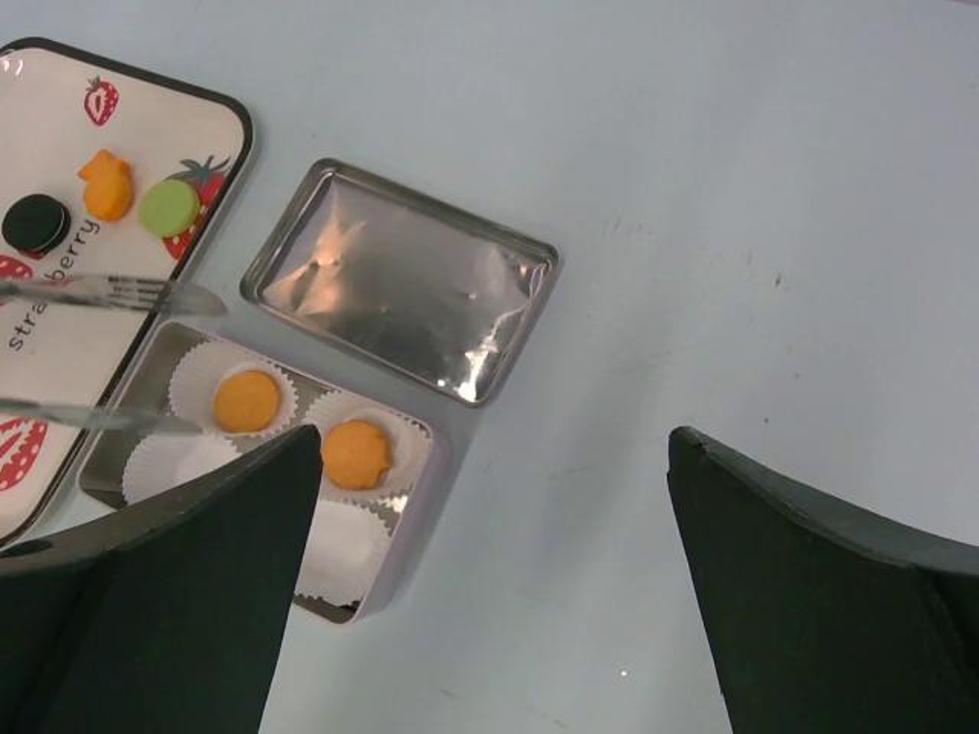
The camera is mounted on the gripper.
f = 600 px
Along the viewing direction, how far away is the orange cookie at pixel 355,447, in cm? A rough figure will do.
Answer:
35 centimetres
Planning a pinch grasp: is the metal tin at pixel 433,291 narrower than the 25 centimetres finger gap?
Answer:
Yes
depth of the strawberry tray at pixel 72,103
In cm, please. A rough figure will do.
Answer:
48 centimetres
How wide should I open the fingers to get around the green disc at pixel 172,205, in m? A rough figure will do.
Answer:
0.04 metres
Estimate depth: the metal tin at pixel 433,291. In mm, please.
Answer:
395 millimetres
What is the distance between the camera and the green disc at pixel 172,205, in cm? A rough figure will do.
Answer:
43 centimetres
